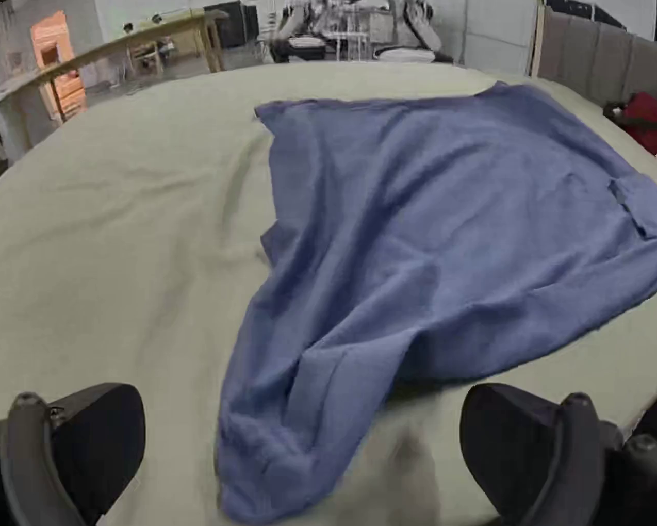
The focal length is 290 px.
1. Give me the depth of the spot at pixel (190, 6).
It's roughly 4.521 m from the lens.
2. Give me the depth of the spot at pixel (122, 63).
It's roughly 4.104 m from the lens.
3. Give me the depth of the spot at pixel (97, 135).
It's roughly 0.434 m from the lens.
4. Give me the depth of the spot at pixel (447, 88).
It's roughly 0.524 m from the lens.
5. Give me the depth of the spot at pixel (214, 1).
It's roughly 4.682 m from the lens.
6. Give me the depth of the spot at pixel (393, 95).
It's roughly 0.452 m from the lens.
